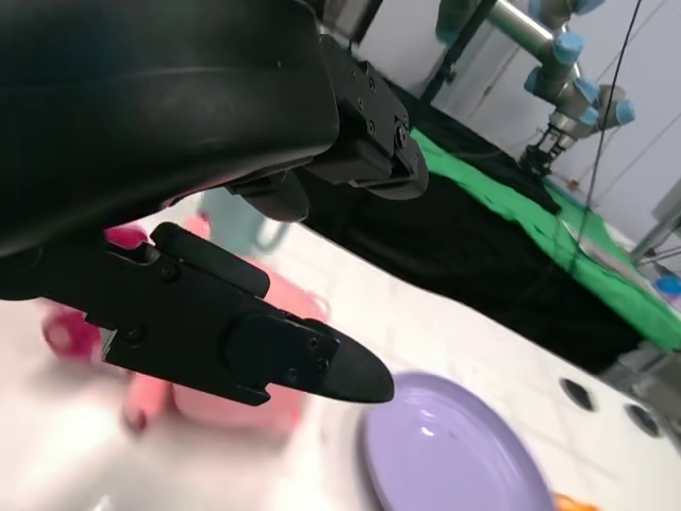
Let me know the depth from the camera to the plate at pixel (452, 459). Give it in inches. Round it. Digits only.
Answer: 15
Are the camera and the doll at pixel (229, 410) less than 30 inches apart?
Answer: yes
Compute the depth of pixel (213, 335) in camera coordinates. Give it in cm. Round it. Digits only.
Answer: 9
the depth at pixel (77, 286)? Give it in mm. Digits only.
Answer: 75
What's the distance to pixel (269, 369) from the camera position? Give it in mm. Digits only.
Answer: 102
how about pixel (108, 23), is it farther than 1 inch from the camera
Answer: yes
